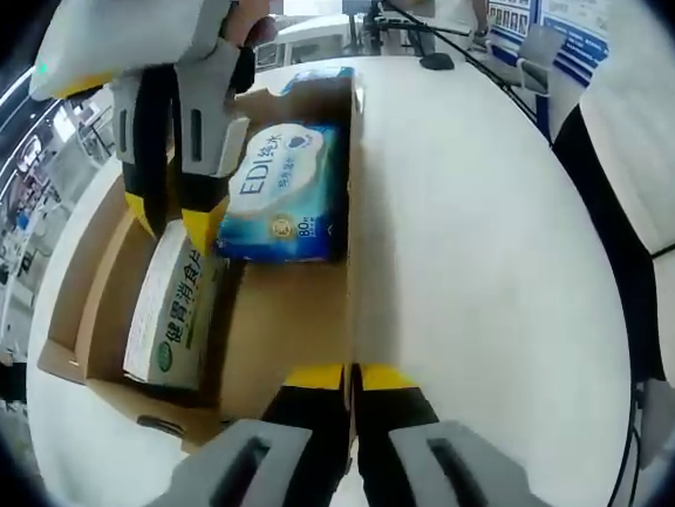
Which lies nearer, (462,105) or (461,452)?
(461,452)

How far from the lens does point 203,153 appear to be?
97 millimetres

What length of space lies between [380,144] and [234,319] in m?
0.24

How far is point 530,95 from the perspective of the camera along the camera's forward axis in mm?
708

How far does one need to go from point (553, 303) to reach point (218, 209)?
25.8 cm

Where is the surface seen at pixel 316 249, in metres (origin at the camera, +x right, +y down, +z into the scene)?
(-0.014, -0.003, 0.170)

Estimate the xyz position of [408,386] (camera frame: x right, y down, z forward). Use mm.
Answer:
(25, 48, 78)

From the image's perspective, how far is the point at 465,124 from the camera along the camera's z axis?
282 millimetres

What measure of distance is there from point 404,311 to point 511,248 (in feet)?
0.38

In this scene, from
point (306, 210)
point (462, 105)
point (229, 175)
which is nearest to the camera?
point (229, 175)

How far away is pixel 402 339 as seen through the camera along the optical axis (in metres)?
0.16

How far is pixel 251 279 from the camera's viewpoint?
0.20 metres

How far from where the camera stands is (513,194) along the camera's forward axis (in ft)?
0.68

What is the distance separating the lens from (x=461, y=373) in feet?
0.45

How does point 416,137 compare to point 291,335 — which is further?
point 416,137

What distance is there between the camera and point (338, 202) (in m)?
0.18

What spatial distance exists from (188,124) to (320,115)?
7.05 inches
